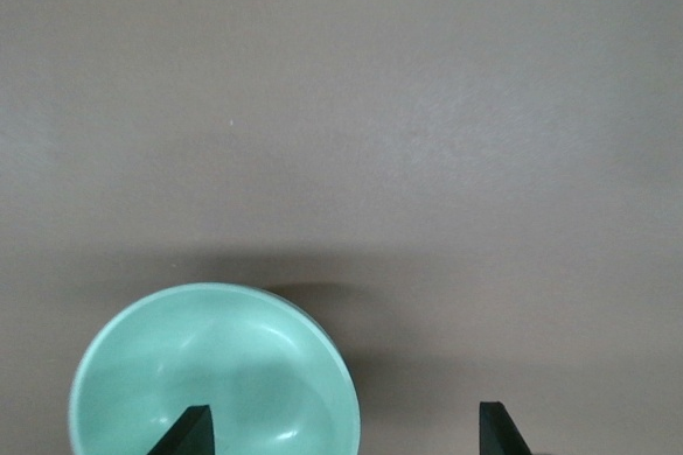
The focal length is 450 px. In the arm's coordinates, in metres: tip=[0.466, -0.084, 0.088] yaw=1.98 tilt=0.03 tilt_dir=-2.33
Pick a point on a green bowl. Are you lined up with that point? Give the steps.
Green bowl: at (234, 364)
Spot straight below the gripper: (357, 342)
Gap right in the image: about -0.066 m
Gap up in the image: about -0.009 m
Image right, in the arm's axes = (cos(yaw), sin(yaw)) = (cos(1.98), sin(1.98)) = (-0.398, 0.917)
Image up, in the arm's axes = (-sin(yaw), cos(yaw)) = (-0.917, -0.398)
Move = gap right * image right + gap up * image up = -0.066 * (-0.398, 0.917) + (-0.009) * (-0.917, -0.398) = (0.035, -0.057) m
New position = tip + move = (0.466, -0.084) + (0.035, -0.057) = (0.501, -0.141) m
Distance to move = sqrt(0.035^2 + (-0.057)^2) = 0.067 m
Lined up (within 0.02 m)? 0.067 >= 0.02, so no
